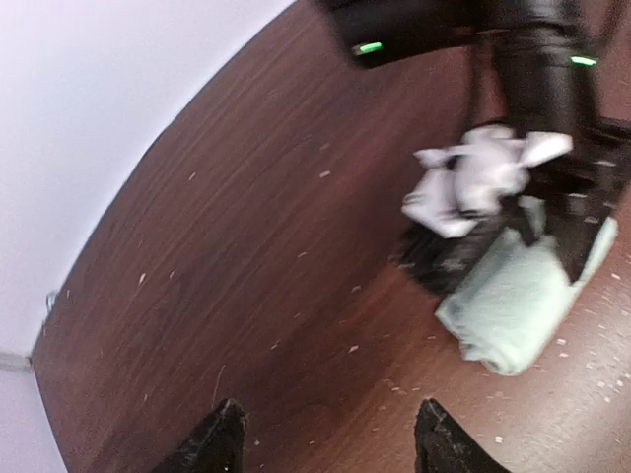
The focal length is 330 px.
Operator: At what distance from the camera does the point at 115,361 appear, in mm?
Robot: It's about 341 mm away.
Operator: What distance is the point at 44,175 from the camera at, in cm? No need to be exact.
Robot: It's about 37 cm away.
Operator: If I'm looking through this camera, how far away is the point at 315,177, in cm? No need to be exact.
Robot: Close to 31 cm.
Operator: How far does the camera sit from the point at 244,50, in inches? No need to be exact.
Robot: 17 in.
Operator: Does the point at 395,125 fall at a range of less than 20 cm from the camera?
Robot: Nope.
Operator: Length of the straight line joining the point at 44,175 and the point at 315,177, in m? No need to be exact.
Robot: It's about 0.42 m.
